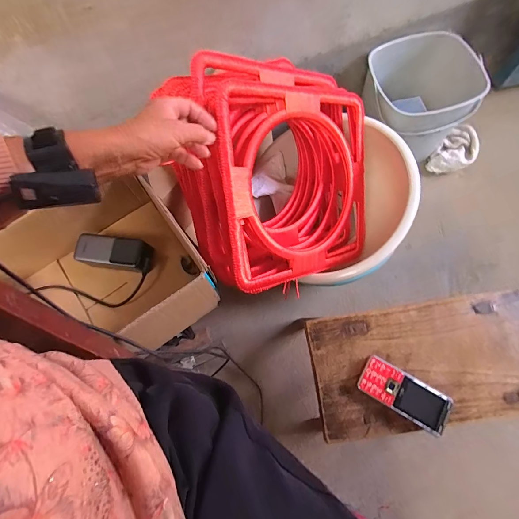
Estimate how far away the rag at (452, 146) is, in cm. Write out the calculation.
Endpoints: (471, 125), (431, 174)
True size ≈ 18.8 cm
Size in pixels = sqrt((471 - 431)^2 + (174 - 125)^2) = 63 px
Focal length ≈ 310 px
Depth = focal length * true size / size in pixels = 310 * 18.8 / 63 = 92.5 cm
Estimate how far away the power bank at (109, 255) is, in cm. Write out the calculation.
Endpoints: (75, 245), (154, 257)
True size ≈ 15.2 cm
Size in pixels = sqrt((154 - 75)^2 + (257 - 245)^2) = 80 px
Depth = focal length * true size / size in pixels = 310 * 15.2 / 80 = 58.9 cm
